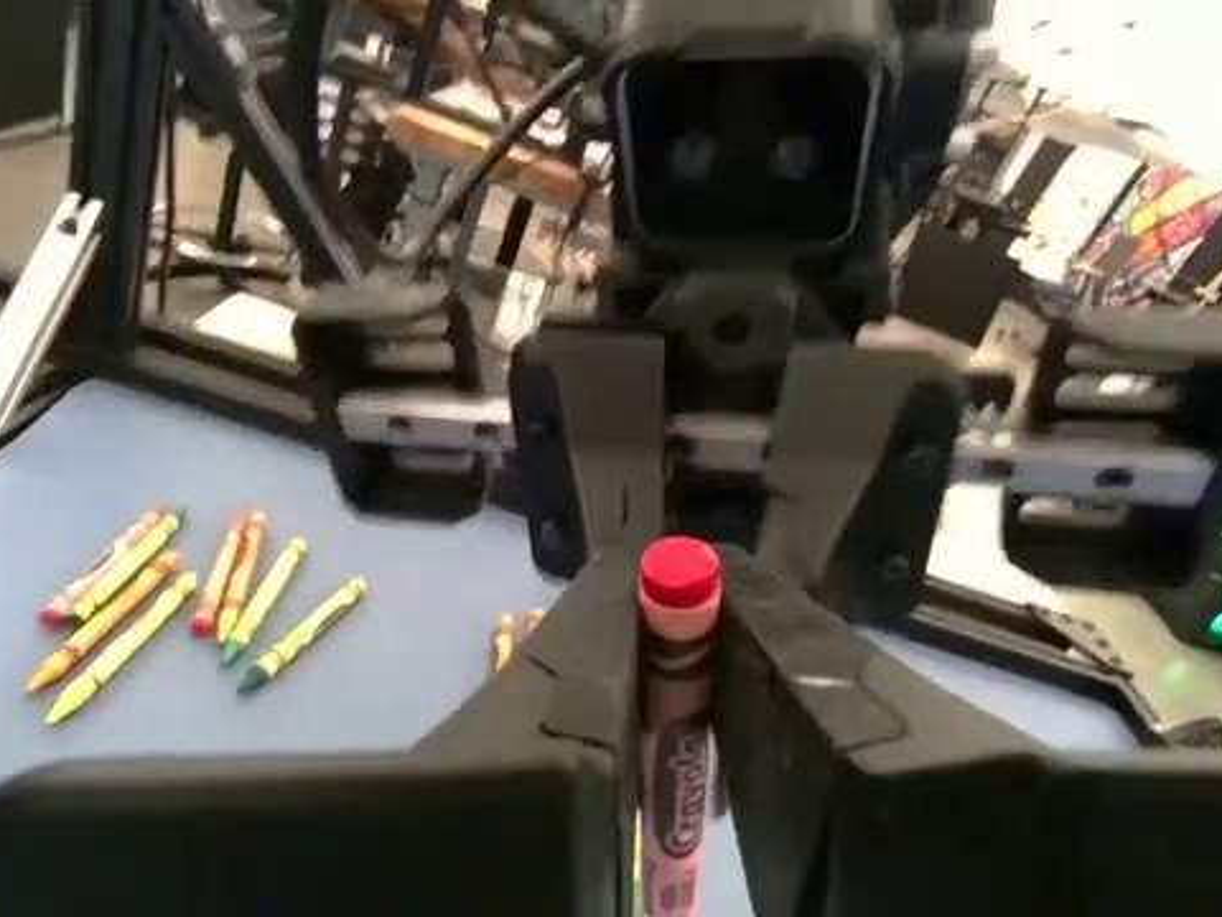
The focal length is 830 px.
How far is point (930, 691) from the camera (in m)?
0.07
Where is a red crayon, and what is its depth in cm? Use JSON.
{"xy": [681, 576], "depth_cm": 8.9}
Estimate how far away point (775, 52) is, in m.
0.14
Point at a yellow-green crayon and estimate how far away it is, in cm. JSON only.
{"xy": [324, 615], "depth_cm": 38.7}
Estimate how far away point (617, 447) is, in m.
0.15
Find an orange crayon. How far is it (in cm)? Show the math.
Position in the image: (92, 632)
Edge pixels: (29, 692), (176, 554)
Size in the image = √((176 − 29)² + (692 − 554)²) = 202 px
Actual size ≈ 8.9 cm
Distance from the camera = focal length × actual size ÷ size in the image = 830 × 8.9 ÷ 202 = 36.6 cm
